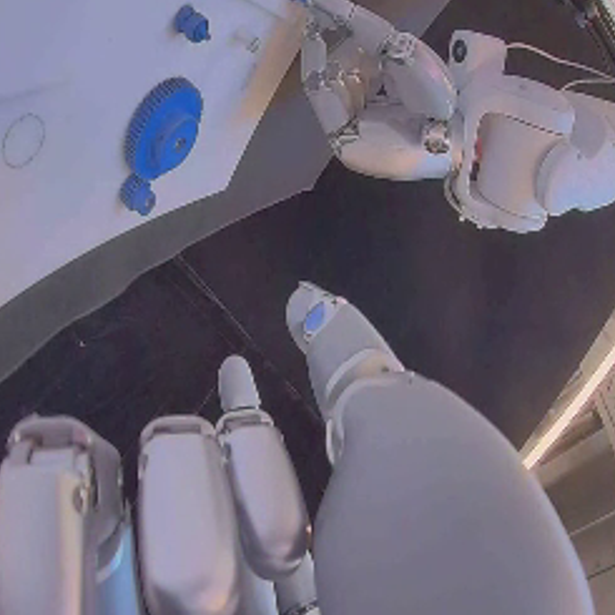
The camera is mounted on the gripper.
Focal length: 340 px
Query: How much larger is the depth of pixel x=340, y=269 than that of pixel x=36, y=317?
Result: about 77.1 cm
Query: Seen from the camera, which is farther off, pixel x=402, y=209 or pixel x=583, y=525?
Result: pixel x=583, y=525
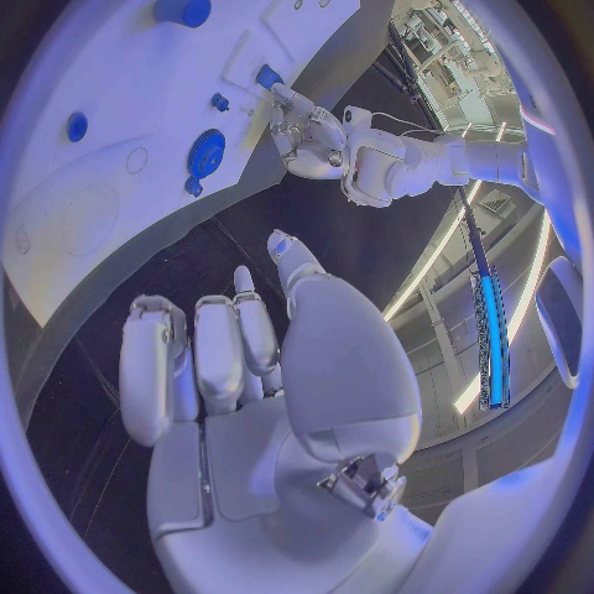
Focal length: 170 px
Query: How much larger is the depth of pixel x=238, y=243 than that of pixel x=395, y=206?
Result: about 20.4 cm
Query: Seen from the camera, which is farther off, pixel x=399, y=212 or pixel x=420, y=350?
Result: pixel x=420, y=350
